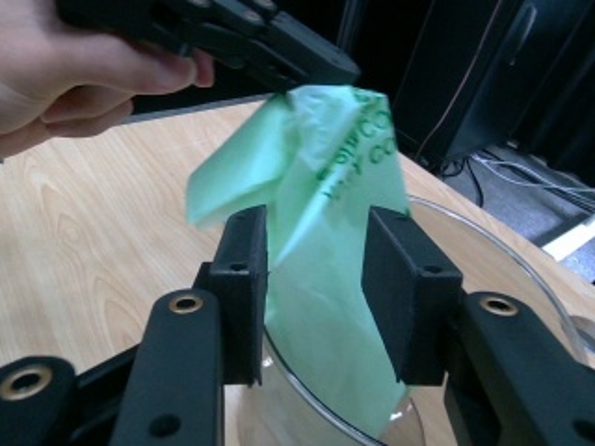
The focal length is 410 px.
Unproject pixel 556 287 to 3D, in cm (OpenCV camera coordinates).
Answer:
(29.4, 7.3, 47.3)

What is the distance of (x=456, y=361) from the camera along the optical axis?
0.225ft

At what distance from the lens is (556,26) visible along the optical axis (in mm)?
1538

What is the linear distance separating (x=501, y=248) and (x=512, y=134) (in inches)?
82.62

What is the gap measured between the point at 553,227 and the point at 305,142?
185.1cm

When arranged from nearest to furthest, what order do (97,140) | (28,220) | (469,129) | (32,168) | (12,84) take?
1. (12,84)
2. (28,220)
3. (32,168)
4. (97,140)
5. (469,129)

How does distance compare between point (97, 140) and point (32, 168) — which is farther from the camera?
point (97, 140)

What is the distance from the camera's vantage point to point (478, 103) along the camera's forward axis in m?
1.553

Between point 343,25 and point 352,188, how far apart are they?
1419mm

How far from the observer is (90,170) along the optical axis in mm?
472

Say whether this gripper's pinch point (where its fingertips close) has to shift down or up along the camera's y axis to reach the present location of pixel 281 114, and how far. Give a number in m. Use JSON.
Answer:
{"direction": "up", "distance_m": 0.050}

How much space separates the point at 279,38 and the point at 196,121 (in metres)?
0.485

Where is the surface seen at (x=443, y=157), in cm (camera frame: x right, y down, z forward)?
(59.7, -27.2, 169.3)

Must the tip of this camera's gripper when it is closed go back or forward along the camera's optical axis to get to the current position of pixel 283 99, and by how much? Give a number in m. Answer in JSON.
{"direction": "forward", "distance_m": 0.051}

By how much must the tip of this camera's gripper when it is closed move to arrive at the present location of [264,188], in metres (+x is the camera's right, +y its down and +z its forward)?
(-0.016, -0.020, 0.050)

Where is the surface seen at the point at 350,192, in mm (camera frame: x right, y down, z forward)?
(19, -11, 151)

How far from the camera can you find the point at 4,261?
0.352 metres

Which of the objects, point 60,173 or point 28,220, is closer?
point 28,220

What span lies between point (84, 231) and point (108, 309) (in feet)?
0.340

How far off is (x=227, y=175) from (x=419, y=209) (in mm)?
144

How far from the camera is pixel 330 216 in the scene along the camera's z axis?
150 mm

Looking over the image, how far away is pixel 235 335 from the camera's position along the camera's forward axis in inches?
2.84

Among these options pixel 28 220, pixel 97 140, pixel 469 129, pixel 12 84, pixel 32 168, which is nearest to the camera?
pixel 12 84

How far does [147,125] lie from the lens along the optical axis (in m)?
0.570

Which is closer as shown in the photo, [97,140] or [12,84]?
[12,84]

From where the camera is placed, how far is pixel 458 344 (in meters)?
0.068

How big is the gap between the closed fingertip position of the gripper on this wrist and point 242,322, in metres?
0.045
